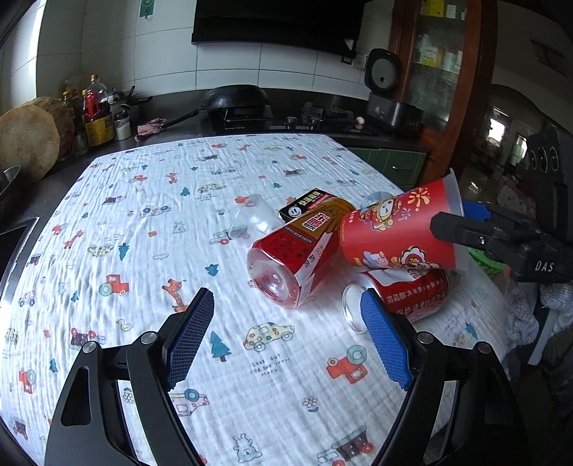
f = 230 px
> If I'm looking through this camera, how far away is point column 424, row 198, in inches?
About 5.9 inches.
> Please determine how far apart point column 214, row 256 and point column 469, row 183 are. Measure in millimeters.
approx 4407 millimeters
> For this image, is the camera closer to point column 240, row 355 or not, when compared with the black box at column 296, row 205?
Yes.
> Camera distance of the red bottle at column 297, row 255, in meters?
I'd say 0.198 meters.
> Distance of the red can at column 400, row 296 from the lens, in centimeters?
The red can at column 400, row 296 sits about 17.8 centimeters away.
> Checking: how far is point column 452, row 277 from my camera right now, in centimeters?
It's roughly 27.8 centimeters from the lens.
